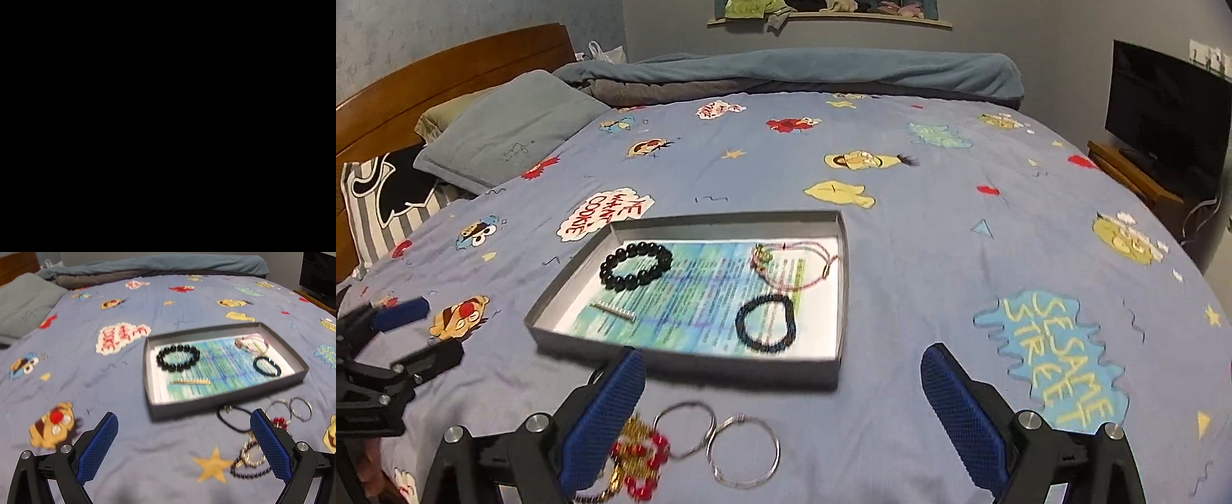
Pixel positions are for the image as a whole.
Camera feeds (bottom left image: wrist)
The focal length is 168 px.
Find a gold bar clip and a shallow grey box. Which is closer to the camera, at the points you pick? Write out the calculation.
Gold bar clip: pixel (191, 381), depth ≈ 28.9 cm
Shallow grey box: pixel (227, 397), depth ≈ 23.5 cm
Depths: 23.5 < 28.9
Answer: shallow grey box
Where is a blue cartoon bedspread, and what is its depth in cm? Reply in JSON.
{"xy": [130, 404], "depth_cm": 25.6}
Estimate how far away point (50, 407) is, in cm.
23.1
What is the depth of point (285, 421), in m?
0.21
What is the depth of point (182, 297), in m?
0.65
